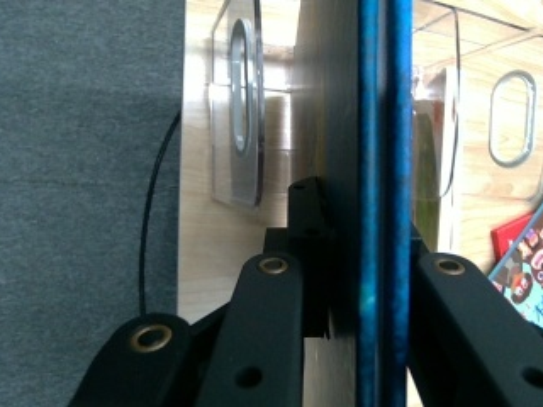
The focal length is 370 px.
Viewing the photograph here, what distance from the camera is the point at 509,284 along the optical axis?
1.459 feet

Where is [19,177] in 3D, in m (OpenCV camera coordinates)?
(-0.551, -0.058, 0.849)

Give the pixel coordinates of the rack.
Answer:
(521,119)

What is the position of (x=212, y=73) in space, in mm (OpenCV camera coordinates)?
(-49, -111, 319)

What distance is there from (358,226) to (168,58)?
0.966 meters

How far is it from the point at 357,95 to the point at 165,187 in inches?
36.29

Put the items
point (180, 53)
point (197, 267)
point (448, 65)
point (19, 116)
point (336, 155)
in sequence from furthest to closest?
1. point (180, 53)
2. point (19, 116)
3. point (197, 267)
4. point (448, 65)
5. point (336, 155)

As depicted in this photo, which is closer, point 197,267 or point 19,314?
point 197,267

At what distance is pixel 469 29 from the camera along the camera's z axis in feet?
0.932

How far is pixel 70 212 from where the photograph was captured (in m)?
0.884

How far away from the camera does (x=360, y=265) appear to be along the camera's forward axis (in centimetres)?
6.5

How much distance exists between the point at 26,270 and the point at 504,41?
0.985 metres

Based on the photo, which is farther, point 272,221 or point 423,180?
point 272,221

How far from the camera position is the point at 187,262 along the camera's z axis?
1.103 ft

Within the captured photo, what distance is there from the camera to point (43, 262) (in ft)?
2.877

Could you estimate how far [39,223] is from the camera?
868 mm

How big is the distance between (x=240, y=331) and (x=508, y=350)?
40mm

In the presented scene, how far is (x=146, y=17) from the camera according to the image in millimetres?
900
